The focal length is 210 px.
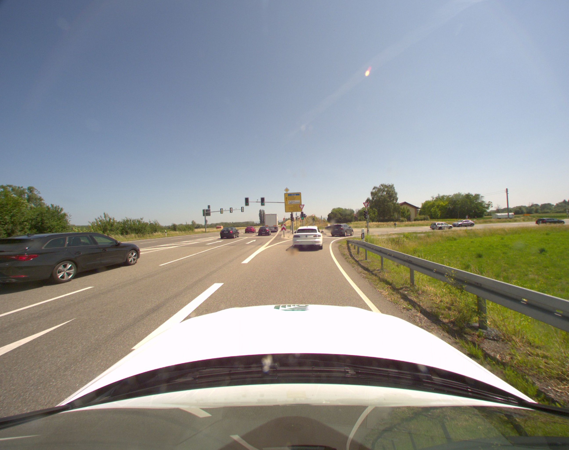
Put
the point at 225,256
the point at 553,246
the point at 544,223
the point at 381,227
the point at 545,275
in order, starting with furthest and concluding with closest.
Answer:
the point at 381,227, the point at 544,223, the point at 553,246, the point at 545,275, the point at 225,256

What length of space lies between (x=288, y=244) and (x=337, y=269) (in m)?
10.2

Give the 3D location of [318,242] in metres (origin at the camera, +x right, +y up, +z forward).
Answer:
(1.68, -1.05, 12.01)

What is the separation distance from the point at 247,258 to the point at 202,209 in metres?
50.3

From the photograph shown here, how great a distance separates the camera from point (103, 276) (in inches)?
275

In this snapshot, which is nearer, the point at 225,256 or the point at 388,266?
the point at 388,266

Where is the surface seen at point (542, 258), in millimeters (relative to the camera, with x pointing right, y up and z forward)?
(18664, -2542, 15626)

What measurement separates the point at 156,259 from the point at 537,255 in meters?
27.2

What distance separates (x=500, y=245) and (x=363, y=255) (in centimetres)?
2169

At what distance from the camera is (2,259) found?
16.1 ft

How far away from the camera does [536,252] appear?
710 inches

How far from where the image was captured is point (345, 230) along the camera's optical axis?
1098 inches

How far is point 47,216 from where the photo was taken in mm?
18830

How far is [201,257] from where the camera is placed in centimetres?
1075

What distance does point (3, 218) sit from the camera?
16.2 metres

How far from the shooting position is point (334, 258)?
9515 mm

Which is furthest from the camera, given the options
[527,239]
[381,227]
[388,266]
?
[381,227]

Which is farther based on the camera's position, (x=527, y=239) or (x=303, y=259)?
(x=527, y=239)

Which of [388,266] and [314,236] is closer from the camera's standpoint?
[388,266]

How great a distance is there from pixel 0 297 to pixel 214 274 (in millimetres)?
4741

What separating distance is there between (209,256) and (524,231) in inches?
1824

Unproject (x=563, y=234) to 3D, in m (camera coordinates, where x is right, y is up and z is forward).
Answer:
(37.64, -1.43, 29.12)

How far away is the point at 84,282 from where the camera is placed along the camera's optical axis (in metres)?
6.24
